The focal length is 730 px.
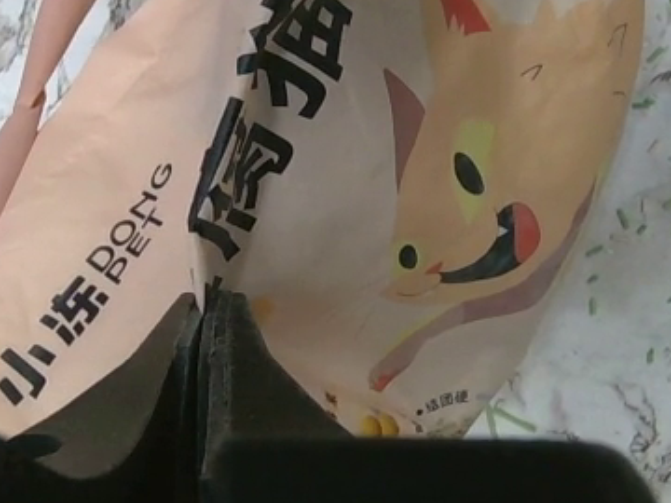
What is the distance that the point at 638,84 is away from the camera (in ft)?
0.881

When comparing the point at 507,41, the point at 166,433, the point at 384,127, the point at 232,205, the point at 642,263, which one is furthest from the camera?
the point at 642,263

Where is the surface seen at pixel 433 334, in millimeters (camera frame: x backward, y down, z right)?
(-200, 22, 25)

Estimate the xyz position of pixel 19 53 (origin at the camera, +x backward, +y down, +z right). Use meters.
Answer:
(-0.339, -0.098, -0.155)

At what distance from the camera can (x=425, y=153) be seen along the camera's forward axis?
0.167m

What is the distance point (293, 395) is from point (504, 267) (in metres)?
0.115

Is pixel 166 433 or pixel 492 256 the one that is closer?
pixel 166 433

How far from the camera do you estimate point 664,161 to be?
0.267m

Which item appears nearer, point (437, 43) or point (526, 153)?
point (437, 43)

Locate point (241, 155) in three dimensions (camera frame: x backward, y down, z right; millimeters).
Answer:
(-135, -18, -18)

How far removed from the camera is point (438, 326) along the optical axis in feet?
0.652

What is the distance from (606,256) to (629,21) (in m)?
0.103

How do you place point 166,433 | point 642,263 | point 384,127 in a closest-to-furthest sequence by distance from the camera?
point 166,433 → point 384,127 → point 642,263

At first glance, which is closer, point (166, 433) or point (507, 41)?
point (166, 433)

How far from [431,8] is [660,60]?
0.137 metres

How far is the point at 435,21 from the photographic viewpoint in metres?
0.166

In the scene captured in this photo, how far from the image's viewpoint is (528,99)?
0.187 m

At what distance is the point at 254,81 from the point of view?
134 millimetres

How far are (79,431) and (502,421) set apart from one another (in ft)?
0.743

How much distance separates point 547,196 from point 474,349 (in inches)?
1.93

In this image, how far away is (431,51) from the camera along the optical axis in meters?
0.166

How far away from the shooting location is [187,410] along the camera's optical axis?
0.085m

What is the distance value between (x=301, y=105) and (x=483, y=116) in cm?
5.7
